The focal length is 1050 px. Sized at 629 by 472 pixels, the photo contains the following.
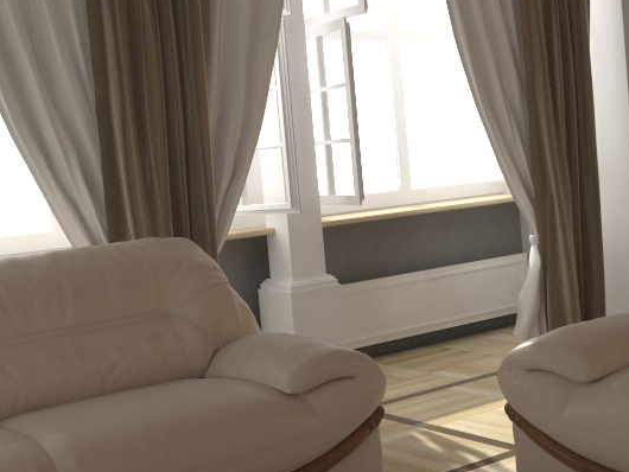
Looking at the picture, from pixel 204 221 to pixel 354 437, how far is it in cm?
143

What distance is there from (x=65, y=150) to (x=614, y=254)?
327 cm

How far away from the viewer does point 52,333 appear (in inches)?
128

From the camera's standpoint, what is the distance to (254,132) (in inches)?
180

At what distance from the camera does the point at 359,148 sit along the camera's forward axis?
16.8ft

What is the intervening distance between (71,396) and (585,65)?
354cm

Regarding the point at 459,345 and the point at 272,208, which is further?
the point at 459,345

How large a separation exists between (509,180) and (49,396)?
3034mm

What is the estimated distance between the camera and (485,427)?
421cm

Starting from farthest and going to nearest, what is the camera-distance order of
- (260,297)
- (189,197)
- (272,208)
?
(260,297) > (272,208) > (189,197)

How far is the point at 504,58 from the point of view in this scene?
542cm

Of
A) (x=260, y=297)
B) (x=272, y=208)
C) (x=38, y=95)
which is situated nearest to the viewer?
(x=38, y=95)

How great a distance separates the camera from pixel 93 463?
107 inches

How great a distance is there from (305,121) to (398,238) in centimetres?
112

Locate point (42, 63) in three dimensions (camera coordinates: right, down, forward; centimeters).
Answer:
(-106, -67, 408)

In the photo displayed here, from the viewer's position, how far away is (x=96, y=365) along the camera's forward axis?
10.7 feet

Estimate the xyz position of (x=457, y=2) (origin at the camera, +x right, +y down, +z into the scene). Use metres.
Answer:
(0.72, -1.17, 5.21)

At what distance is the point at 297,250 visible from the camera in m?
5.14

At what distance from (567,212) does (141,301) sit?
2803 millimetres

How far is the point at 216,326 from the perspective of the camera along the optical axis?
3521 millimetres

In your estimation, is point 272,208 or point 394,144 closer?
point 272,208

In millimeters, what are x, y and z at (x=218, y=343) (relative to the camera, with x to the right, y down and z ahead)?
(-318, 357, 3534)

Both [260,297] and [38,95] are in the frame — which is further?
[260,297]
